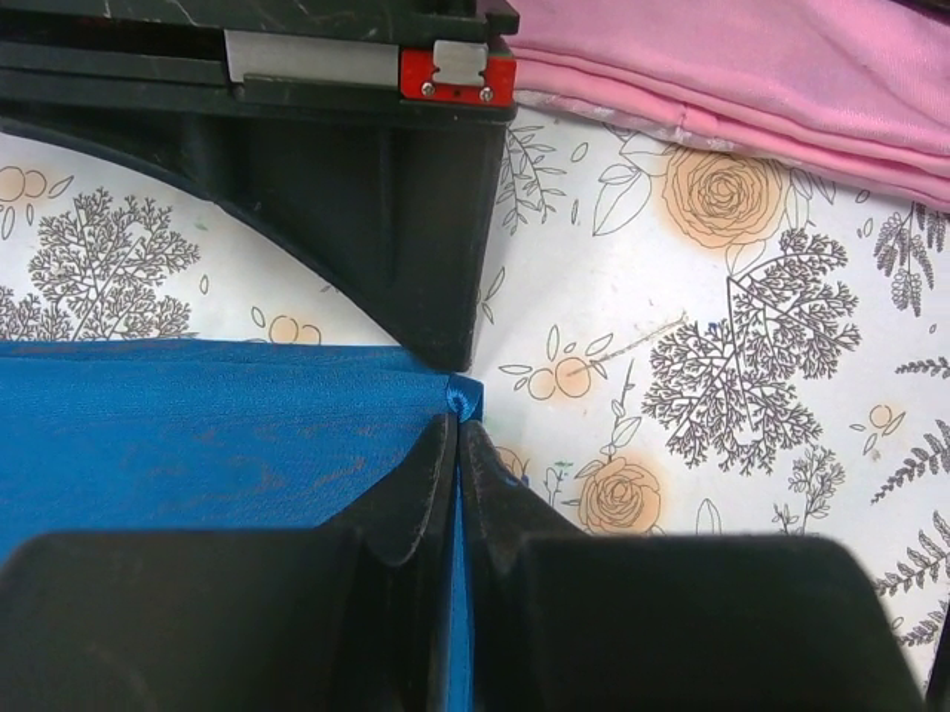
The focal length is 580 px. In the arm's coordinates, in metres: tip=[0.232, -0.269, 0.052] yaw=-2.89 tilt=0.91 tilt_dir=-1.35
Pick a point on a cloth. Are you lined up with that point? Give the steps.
Cloth: at (803, 82)
Going straight down, the gripper lands at: (455, 422)
Error right in the picture ≈ 0.100 m
Error up in the picture ≈ 0.100 m
Picture right, in the arm's axes = (cos(yaw), sin(yaw)) = (cos(-2.89), sin(-2.89)) = (-0.969, -0.249)
Picture up, in the arm's axes = (-sin(yaw), cos(yaw)) = (0.249, -0.969)
Move = error right * picture right + error up * picture up = 0.100 * (-0.969, -0.249) + 0.100 * (0.249, -0.969) = (-0.072, -0.122) m
Goal = tip + move = (0.232, -0.269) + (-0.072, -0.122) = (0.160, -0.391) m
Length of the move = sqrt((-0.072)^2 + (-0.122)^2) = 0.142 m
Lined up (within 0.02 m)? 0.142 >= 0.02, so no
